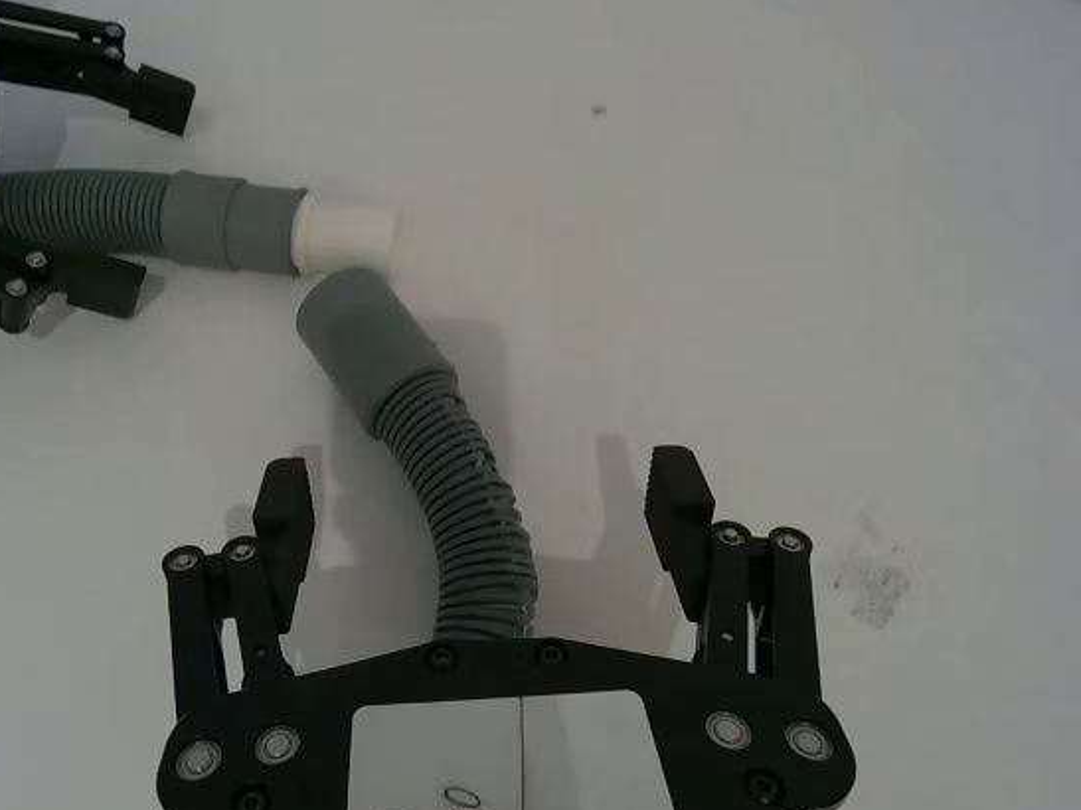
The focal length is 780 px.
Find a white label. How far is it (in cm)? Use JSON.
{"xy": [477, 765], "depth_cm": 10.1}
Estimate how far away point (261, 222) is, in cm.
20.2
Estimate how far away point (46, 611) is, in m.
0.177
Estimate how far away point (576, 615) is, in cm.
17.6
